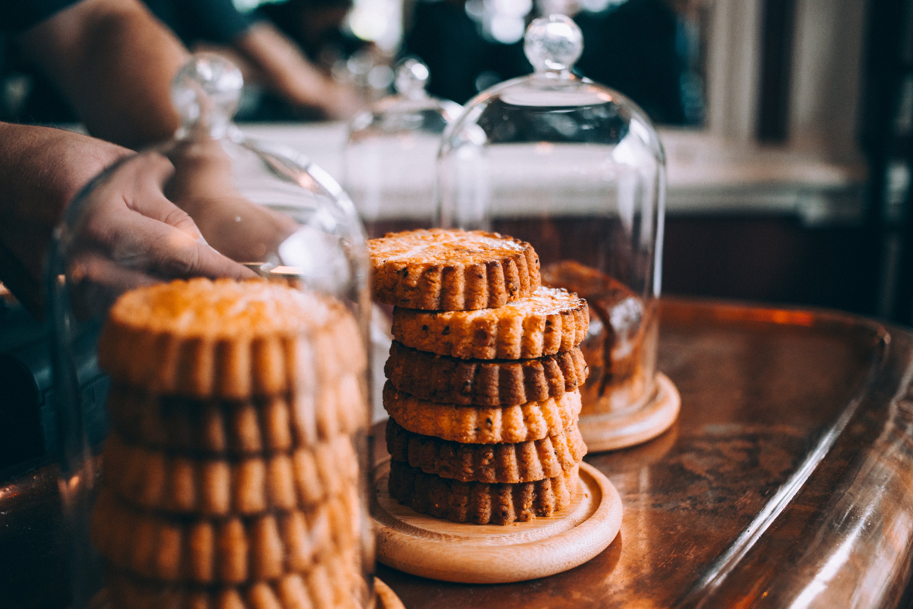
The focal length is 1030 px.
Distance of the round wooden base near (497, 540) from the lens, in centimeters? Depth: 50.3 cm.
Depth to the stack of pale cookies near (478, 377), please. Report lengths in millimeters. Its depth is about 503 mm.
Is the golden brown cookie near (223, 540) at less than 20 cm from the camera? no
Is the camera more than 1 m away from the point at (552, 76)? no
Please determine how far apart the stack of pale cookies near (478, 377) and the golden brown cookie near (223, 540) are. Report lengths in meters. I'd say 0.154 m.
